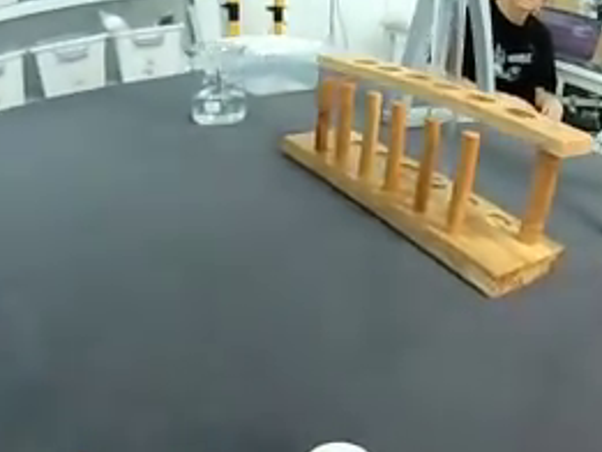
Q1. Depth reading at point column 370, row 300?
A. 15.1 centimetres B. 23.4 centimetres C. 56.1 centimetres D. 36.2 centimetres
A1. B

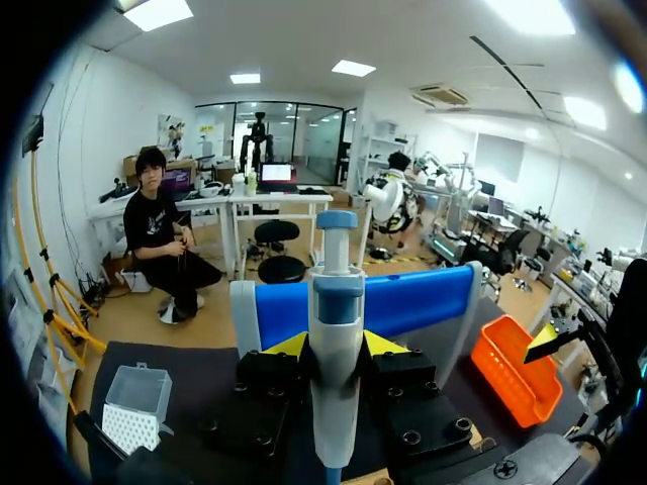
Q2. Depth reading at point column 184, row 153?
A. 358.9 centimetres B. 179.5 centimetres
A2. A

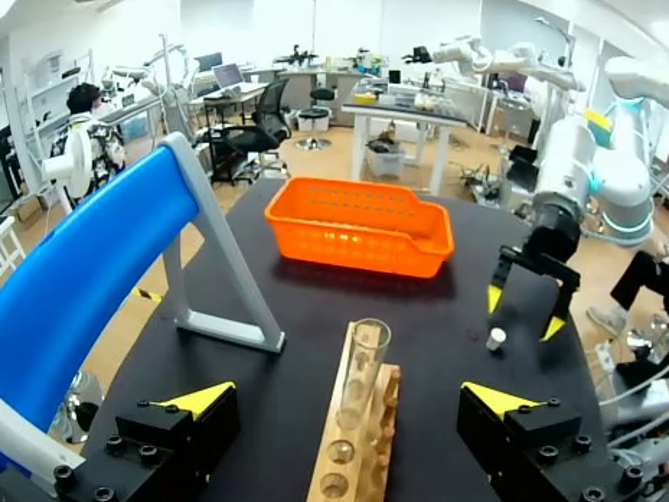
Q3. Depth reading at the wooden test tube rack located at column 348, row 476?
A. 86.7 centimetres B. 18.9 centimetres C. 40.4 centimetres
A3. B

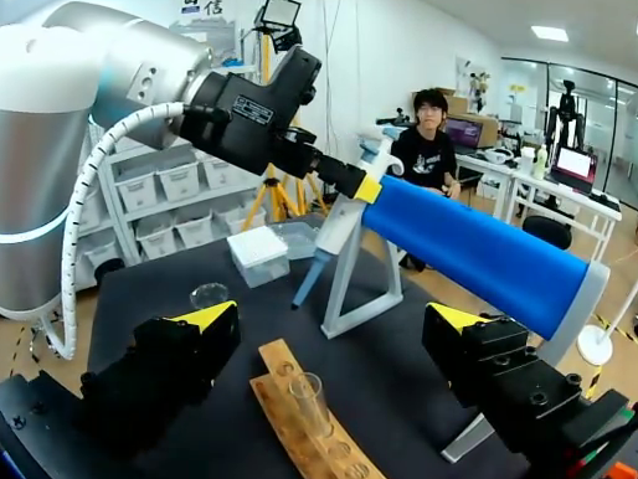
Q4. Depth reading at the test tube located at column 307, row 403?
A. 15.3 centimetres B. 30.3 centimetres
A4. A

